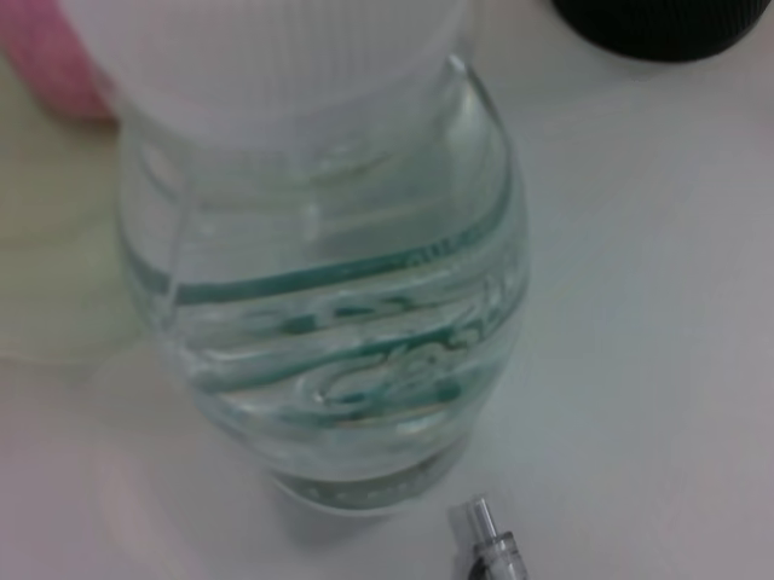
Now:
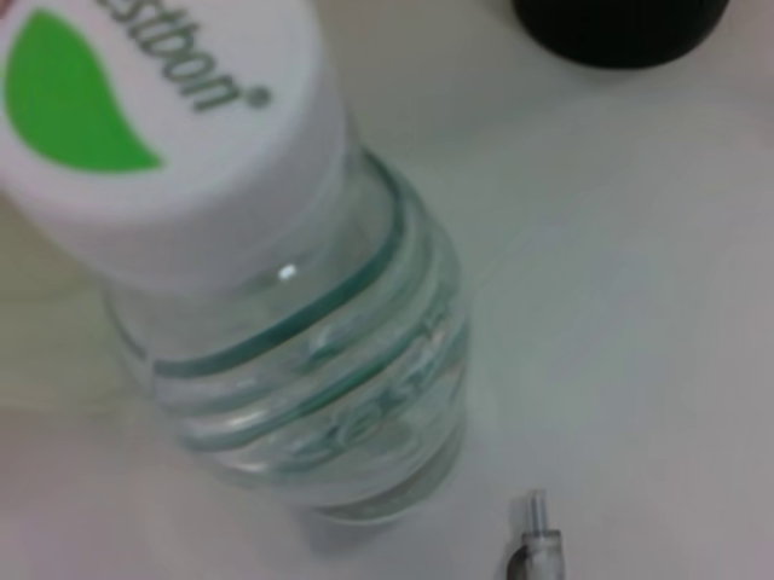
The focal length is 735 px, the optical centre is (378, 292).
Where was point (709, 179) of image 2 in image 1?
[737, 184]
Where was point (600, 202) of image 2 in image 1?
[623, 197]
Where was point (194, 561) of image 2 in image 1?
[155, 543]
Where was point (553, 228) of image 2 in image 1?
[572, 220]
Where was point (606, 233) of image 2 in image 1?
[628, 230]
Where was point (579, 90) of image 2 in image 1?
[608, 80]
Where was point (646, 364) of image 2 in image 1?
[662, 370]
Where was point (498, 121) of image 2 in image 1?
[522, 103]
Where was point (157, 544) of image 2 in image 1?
[115, 522]
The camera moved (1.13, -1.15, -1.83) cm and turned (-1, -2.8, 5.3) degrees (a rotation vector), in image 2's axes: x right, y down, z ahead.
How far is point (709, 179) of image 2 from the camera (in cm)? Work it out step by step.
In image 1: (737, 184)
Lens distortion: small
Corrected for the turn = (737, 184) rotated by (1, 2.8, -5.3) degrees = (771, 133)
Parallax in x = 771 - 709 = 62 px
Pixels from centre = 771 - 378 = 393 px
Depth = (focal length · move right - pixels from centre · move ahead) / parallax = (735 · 1.13 - 393 · (-1.83)) / 62 = (830.55 - (-719.19)) / 62 = 1549.74 / 62 = 25.0 cm
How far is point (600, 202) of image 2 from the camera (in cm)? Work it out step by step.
In image 1: (623, 197)
Lens distortion: small
Corrected for the turn = (623, 197) rotated by (1, 2.8, -5.3) degrees = (654, 158)
Parallax in x = 654 - 600 = 54 px
Pixels from centre = 654 - 378 = 276 px
Depth = (focal length · move right - pixels from centre · move ahead) / parallax = (735 · 1.13 - 276 · (-1.83)) / 54 = (830.55 - (-505.08)) / 54 = 1335.63 / 54 = 24.7 cm
